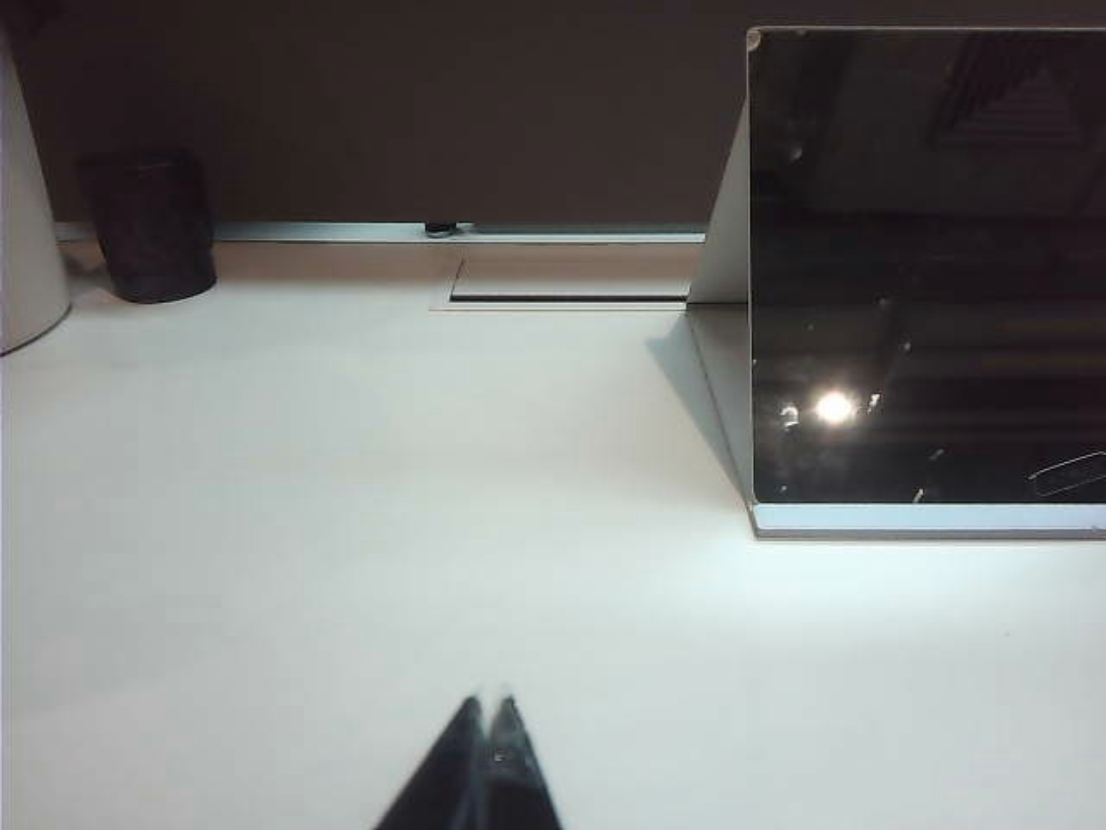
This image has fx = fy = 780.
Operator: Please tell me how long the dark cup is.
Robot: 10.4 centimetres
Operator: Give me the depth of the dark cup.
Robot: 53.8 centimetres
